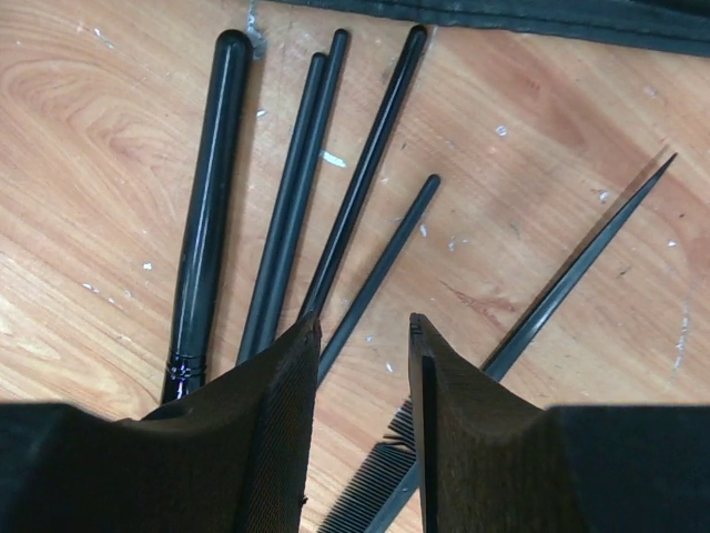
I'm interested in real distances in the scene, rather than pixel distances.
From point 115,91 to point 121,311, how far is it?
7.9cm

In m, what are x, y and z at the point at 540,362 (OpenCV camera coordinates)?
(0.069, 0.035, 0.172)

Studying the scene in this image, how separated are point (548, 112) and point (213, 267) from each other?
4.71 inches

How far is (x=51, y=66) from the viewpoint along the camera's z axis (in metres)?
0.156

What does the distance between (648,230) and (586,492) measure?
0.492 ft

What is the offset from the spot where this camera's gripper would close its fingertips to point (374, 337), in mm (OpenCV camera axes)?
(4, 7, 27)

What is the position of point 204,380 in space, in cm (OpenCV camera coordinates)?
(-5.8, 4.4, 18.9)

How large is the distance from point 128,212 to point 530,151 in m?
0.138

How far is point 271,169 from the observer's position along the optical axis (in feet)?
0.522

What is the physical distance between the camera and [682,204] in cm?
14.7

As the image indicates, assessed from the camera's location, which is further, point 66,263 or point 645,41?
point 66,263

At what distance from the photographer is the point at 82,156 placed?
0.543 feet

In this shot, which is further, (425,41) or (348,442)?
(348,442)

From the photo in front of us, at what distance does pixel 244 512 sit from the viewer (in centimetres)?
6.5

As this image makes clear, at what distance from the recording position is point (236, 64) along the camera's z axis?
14.1 centimetres

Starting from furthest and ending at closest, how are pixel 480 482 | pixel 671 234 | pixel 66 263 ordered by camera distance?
pixel 66 263, pixel 671 234, pixel 480 482

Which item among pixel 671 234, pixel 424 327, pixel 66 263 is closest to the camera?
pixel 424 327

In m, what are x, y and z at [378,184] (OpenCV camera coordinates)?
(0.008, -0.027, 0.156)

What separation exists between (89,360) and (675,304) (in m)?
0.221

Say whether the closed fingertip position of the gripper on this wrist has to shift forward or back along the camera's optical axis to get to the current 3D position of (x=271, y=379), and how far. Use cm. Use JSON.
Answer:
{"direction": "back", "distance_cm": 5.7}

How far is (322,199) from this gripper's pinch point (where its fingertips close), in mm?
45

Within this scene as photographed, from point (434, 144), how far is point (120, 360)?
0.479 ft

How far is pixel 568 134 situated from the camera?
0.472 feet

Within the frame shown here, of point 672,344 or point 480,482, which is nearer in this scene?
point 480,482

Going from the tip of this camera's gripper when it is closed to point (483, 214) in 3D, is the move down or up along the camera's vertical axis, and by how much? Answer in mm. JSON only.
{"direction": "up", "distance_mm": 36}

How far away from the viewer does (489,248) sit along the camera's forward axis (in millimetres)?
159

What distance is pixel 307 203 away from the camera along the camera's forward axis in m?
0.161
